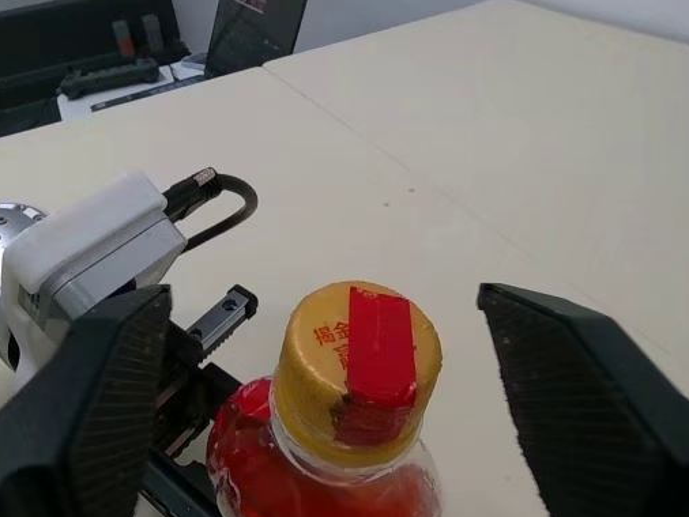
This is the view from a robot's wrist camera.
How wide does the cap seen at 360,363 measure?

About 3 centimetres across.

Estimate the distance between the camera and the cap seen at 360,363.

10 centimetres.

